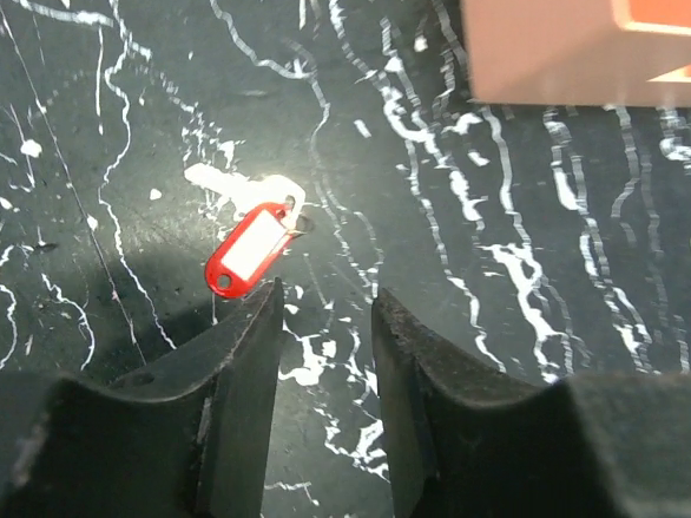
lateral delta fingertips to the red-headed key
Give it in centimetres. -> left 3.0
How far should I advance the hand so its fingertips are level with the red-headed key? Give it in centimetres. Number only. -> 5.1
